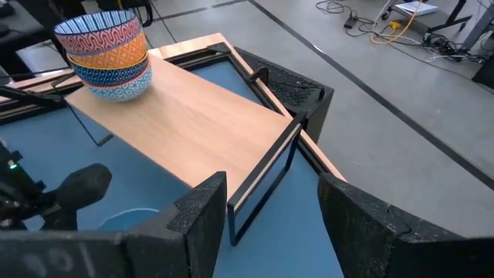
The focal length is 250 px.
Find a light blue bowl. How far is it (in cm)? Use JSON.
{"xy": [122, 93], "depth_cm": 42.0}
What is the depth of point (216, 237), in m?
0.088
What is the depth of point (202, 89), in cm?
48.4
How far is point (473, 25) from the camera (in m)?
3.251
